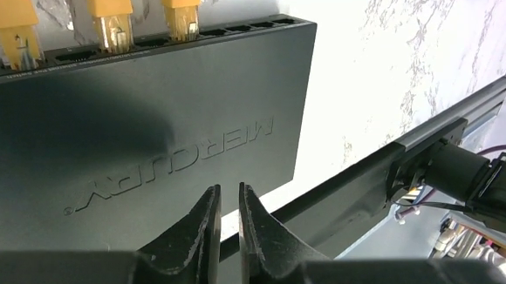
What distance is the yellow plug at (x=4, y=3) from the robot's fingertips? 10.2 cm
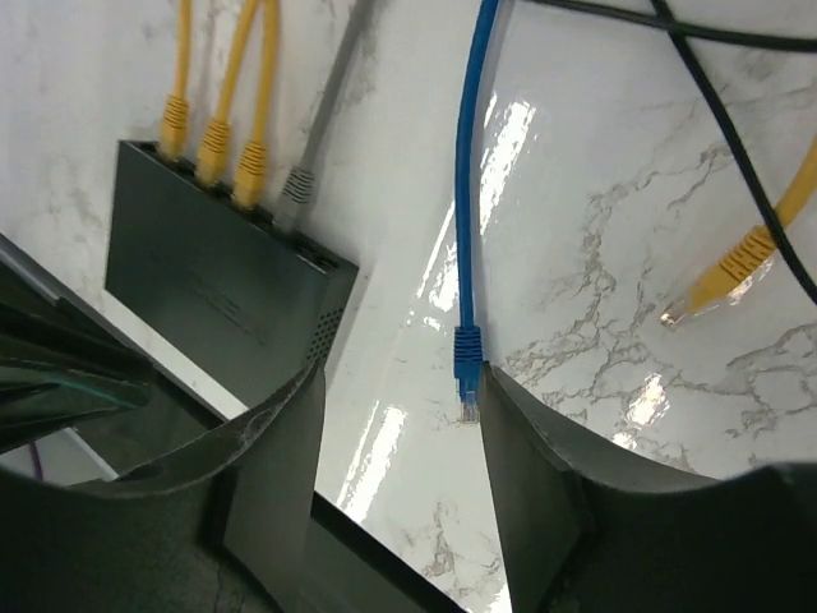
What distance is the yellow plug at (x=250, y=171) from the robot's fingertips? 15.0 cm
